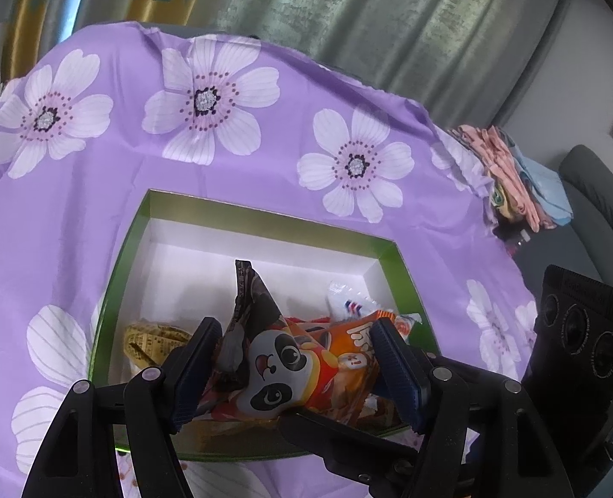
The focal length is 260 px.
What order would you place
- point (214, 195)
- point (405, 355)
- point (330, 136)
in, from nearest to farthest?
point (405, 355)
point (214, 195)
point (330, 136)

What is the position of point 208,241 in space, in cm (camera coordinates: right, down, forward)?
(-9.9, -0.8, 25.5)

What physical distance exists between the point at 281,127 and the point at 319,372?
1.353 ft

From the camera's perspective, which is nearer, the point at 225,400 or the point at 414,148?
the point at 225,400

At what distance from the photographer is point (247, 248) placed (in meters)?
0.272

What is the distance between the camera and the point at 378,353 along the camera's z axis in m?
0.105

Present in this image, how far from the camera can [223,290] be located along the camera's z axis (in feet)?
0.810

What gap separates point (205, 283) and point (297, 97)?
0.342m

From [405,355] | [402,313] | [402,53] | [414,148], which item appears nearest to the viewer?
[405,355]

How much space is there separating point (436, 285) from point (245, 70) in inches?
18.69

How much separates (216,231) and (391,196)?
0.387 meters

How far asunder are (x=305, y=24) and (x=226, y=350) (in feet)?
2.984

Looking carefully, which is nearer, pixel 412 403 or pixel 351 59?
pixel 412 403

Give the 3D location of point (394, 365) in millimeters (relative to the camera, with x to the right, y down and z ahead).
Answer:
(33, 43, 87)

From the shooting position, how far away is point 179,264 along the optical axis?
242mm

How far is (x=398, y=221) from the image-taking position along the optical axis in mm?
481

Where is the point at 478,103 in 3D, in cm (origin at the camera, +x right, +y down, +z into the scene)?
(85.1, -71.2, 94.3)

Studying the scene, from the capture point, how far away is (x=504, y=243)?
0.676 meters

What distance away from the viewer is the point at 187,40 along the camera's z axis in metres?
0.270

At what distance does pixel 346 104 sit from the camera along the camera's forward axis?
1.423 ft

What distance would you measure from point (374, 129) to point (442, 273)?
30.3cm

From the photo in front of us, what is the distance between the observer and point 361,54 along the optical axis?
0.740m

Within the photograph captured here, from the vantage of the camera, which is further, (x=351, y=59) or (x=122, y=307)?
(x=351, y=59)
